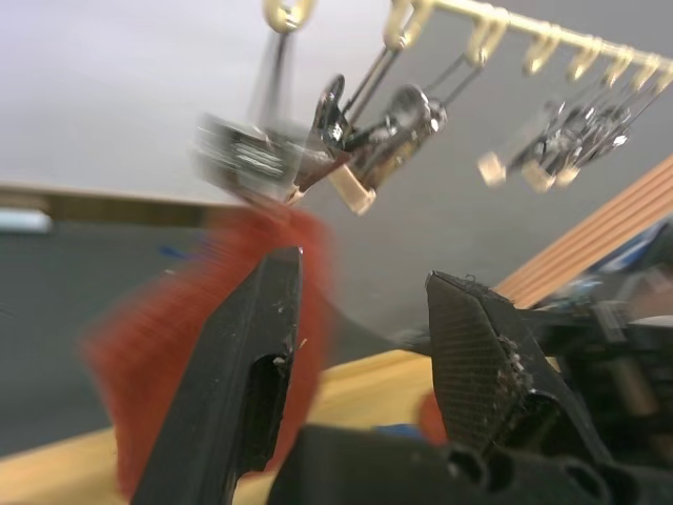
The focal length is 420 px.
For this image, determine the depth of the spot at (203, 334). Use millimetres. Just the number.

71

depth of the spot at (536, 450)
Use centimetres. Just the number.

6.5

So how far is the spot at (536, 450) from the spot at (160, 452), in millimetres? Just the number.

55

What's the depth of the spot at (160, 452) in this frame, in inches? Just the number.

2.0

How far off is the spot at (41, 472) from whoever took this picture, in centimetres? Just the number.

23.2

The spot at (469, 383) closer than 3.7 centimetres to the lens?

No

